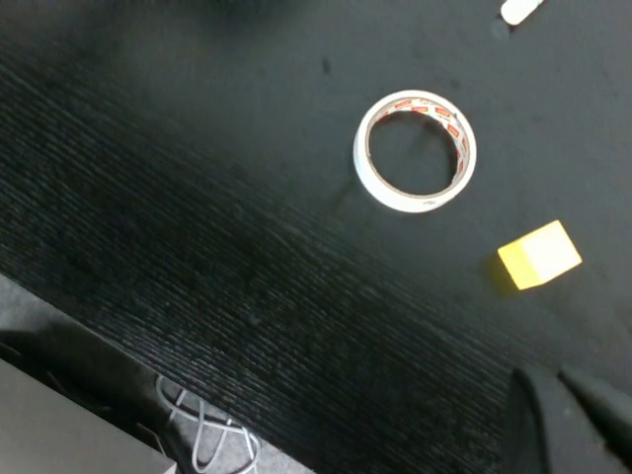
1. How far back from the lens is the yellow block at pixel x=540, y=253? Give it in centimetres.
44 centimetres
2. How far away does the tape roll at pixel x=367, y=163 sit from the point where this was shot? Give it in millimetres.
447 millimetres
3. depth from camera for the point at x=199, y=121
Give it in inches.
18 inches
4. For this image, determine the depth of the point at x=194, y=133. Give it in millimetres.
449 millimetres
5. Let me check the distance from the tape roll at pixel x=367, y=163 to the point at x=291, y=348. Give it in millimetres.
148 millimetres
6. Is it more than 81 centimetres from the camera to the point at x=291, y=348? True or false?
false
